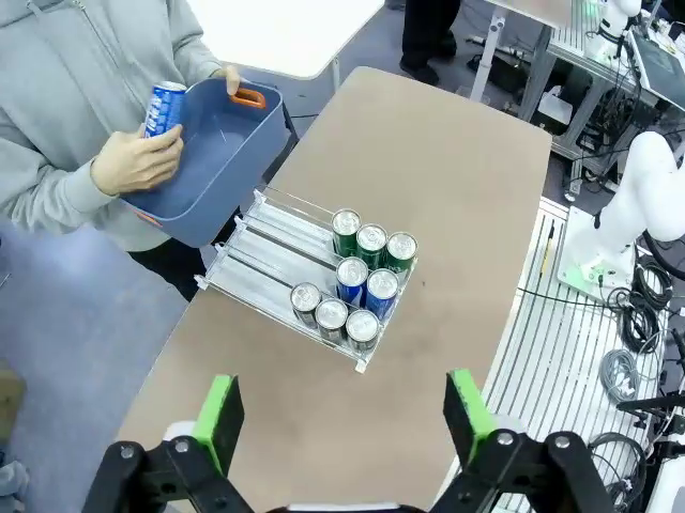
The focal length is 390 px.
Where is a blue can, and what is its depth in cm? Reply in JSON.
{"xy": [353, 271], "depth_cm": 61.6}
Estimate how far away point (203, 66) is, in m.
0.67
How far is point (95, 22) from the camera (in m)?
0.42
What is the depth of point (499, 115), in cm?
95.1
